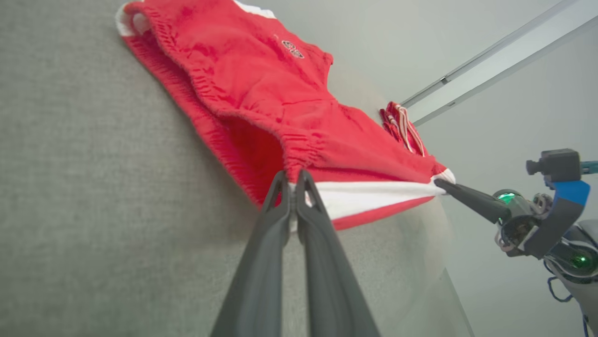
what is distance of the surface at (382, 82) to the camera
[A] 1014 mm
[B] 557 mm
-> [A]
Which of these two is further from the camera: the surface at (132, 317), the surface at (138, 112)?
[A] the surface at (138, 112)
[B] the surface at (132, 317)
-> [A]
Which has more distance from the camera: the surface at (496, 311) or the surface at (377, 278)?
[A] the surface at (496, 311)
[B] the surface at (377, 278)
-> [A]
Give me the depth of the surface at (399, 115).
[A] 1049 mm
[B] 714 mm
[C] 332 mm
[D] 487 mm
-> [D]
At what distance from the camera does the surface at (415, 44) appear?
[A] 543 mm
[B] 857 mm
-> [B]
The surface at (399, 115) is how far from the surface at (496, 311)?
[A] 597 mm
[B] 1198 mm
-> [B]
